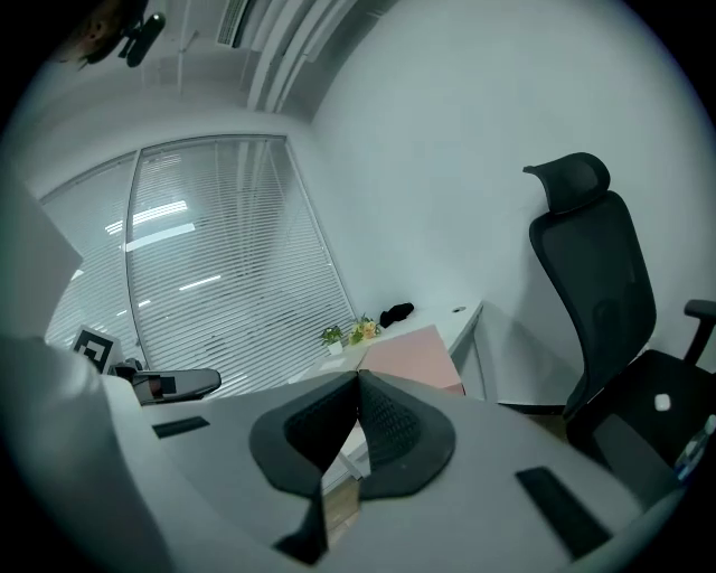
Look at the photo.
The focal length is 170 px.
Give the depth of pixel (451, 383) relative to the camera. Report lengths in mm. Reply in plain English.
The camera sees pixel (451, 383) at a depth of 248 millimetres.

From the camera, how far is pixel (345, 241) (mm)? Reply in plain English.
The depth of pixel (345, 241) is 1102 millimetres.

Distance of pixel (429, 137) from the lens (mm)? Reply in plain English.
Looking through the camera, pixel (429, 137) is about 625 millimetres away.

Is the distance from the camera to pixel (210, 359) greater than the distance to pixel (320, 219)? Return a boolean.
False

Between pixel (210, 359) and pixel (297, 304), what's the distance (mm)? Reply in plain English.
The distance separating pixel (210, 359) and pixel (297, 304) is roughly 500 millimetres.

